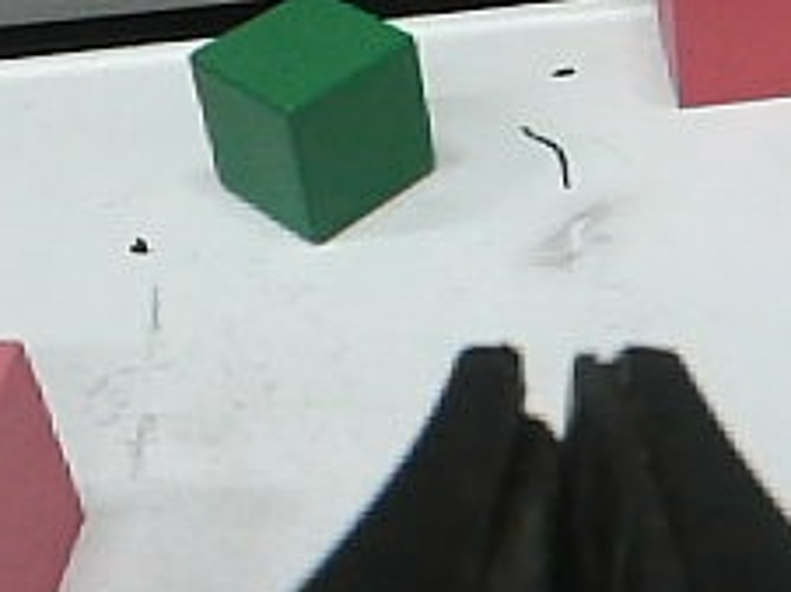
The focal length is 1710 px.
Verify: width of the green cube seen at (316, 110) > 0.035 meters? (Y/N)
Y
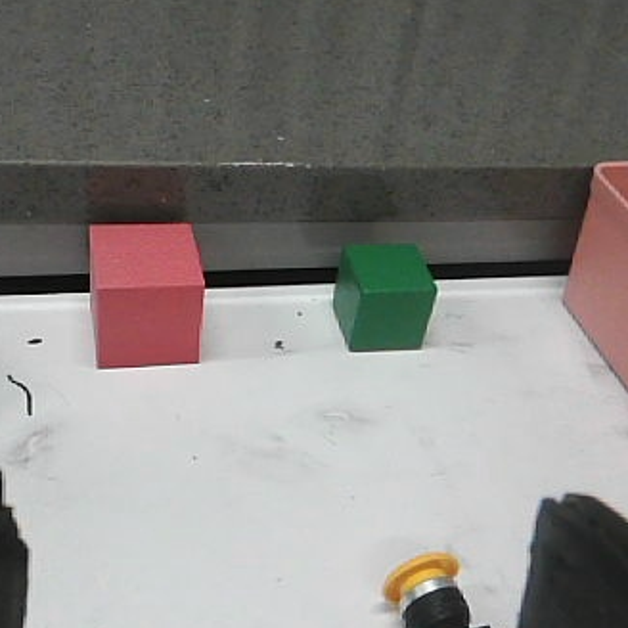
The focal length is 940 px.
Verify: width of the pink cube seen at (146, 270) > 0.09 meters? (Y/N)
N
